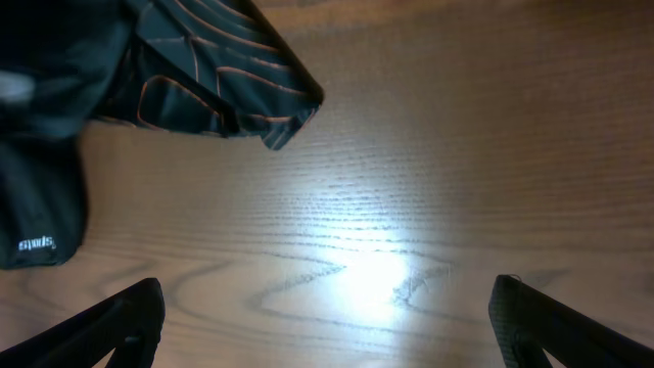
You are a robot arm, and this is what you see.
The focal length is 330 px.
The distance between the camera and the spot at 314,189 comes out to 10.4 inches.
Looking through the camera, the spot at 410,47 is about 8.5 inches away.
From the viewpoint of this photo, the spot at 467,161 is 9.0 inches away.
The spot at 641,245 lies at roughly 8.7 inches from the camera.
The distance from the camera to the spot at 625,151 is 8.1 inches.
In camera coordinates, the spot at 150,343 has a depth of 3.5 inches.
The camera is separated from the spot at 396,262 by 10.5 inches.
